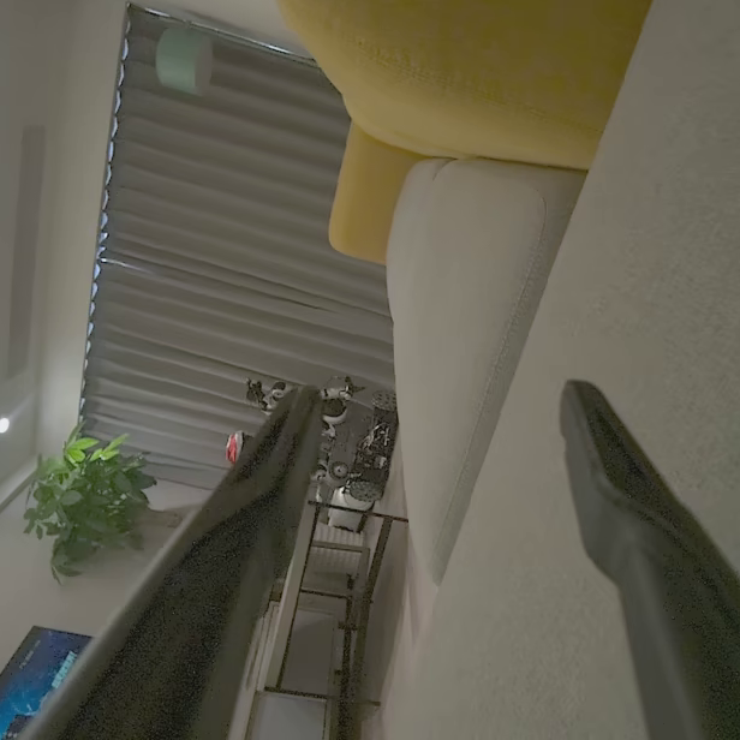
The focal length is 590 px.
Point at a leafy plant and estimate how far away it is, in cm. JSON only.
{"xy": [84, 495], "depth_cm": 334.0}
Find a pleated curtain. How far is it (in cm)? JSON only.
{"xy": [230, 270], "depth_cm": 383.3}
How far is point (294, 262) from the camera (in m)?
3.842
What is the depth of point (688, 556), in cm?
7.0
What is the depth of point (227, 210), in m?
3.709
